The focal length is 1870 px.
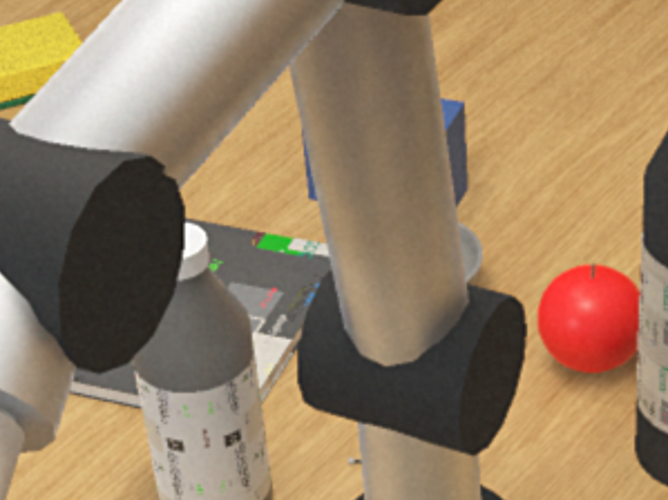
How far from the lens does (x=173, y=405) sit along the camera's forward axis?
0.961 meters

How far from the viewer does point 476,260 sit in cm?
116.0

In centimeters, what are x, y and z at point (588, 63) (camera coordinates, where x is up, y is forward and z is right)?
(13.9, 138.6, 18.9)

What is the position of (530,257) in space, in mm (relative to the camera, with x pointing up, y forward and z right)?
(-5, 1200, 126)

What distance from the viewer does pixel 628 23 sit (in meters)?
1.429

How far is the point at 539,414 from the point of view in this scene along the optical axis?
108.0cm

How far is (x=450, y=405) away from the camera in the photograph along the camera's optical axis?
840 mm

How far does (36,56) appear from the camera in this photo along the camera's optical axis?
1387mm

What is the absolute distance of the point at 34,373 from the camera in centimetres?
62.4

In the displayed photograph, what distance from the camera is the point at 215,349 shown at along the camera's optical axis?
3.100 ft

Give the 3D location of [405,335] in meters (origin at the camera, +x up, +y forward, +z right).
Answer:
(-0.038, 0.834, 0.032)

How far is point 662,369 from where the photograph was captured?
97.8 centimetres
